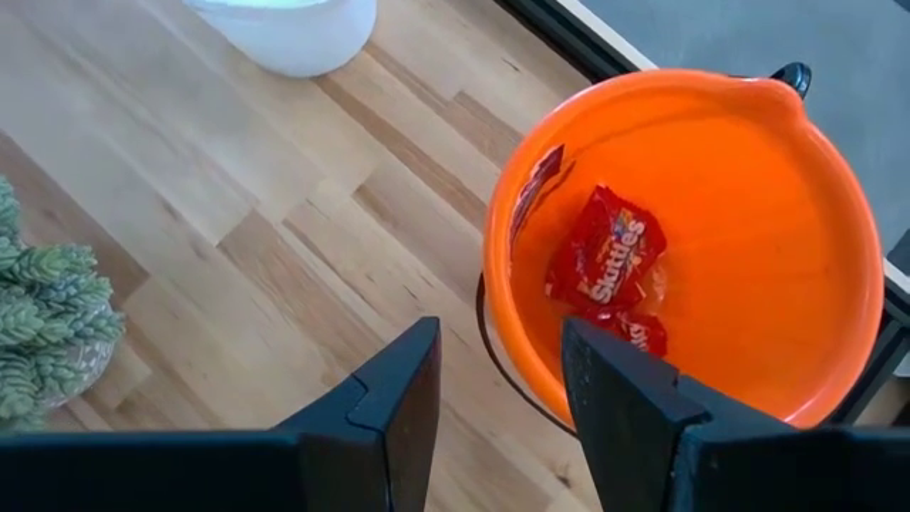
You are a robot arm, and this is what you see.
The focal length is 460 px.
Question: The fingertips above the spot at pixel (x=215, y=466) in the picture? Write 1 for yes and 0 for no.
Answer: 1

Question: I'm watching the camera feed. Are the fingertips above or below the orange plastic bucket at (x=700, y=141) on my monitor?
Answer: below

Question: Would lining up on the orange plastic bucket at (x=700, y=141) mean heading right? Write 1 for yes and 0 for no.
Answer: 1

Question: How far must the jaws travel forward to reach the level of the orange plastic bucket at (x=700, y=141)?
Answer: 139 mm

